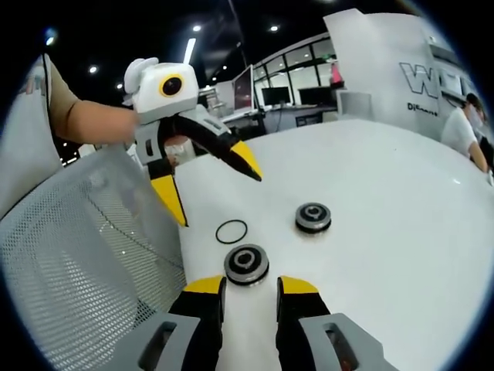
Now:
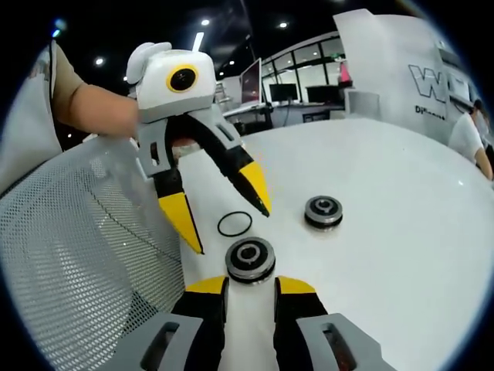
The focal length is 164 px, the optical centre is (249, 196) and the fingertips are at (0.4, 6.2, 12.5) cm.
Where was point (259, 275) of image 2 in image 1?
[255, 278]
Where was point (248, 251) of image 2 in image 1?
[244, 257]
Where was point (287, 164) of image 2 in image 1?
[279, 171]
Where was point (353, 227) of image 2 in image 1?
[344, 230]
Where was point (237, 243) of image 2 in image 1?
[234, 250]
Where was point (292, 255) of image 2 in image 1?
[285, 258]
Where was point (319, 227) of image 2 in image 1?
[309, 232]
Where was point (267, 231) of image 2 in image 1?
[261, 237]
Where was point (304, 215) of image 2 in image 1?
[295, 221]
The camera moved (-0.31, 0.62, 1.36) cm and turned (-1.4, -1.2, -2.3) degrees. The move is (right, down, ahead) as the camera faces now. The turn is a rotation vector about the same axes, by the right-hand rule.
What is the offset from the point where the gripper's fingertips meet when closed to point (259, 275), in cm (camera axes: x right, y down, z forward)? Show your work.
Same point in image 1: (255, 278)
Lens distortion: small
With the camera's turn undone = (255, 278) rotated by (1.4, 1.2, 2.3) degrees = (255, 273)
Parallax in x = 255 - 259 = -4 px, too small to triangulate
Depth ≈ 11.6 cm
Right of the camera ≈ 0.8 cm
Down from the camera ≈ 6.1 cm
Offset = (right, down, depth) - fingertips = (0.8, 6.1, 11.6) - (0.4, 6.2, 12.5) = (0.4, -0.1, -0.9) cm
Between the fingers? yes
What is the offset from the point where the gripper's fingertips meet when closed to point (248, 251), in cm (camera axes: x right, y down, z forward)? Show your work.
Same point in image 1: (244, 257)
Lens distortion: small
With the camera's turn undone = (244, 257) rotated by (1.4, 1.2, 2.3) degrees = (245, 252)
Parallax in x = 245 - 248 = -3 px, too small to triangulate
Depth ≈ 13.1 cm
Right of the camera ≈ 0.0 cm
Down from the camera ≈ 4.6 cm
Offset = (right, down, depth) - fingertips = (0.0, 4.6, 13.1) - (0.4, 6.2, 12.5) = (-0.4, -1.6, 0.6) cm
Between the fingers? maybe
